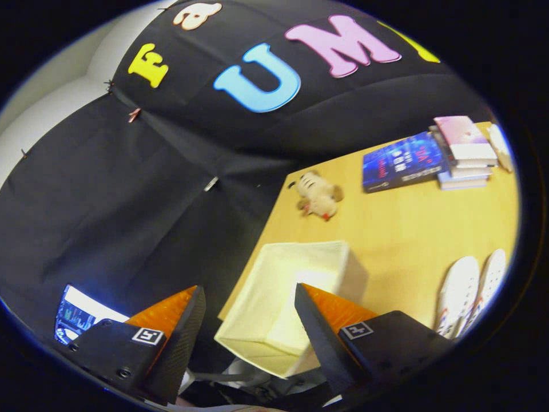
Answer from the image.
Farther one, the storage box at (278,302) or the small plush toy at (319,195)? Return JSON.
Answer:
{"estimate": "small plush toy"}
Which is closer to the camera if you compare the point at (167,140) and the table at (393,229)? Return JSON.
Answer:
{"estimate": "table at (393,229)"}
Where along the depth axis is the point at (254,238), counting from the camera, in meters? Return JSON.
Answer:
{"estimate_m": 1.14}
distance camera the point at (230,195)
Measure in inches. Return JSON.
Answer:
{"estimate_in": 45}
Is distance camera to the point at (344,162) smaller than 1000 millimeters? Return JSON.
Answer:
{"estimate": true}
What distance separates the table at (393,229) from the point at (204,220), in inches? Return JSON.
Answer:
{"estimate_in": 36}
